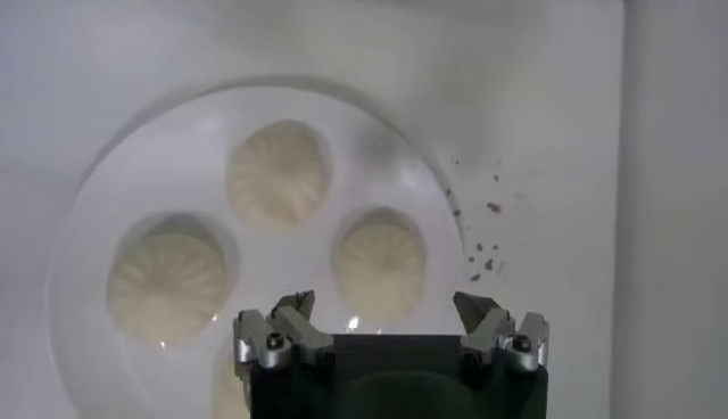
| the baozi at <381, 262> width (cm) | 9 |
| depth of the baozi at <381, 262> (cm) | 34 |
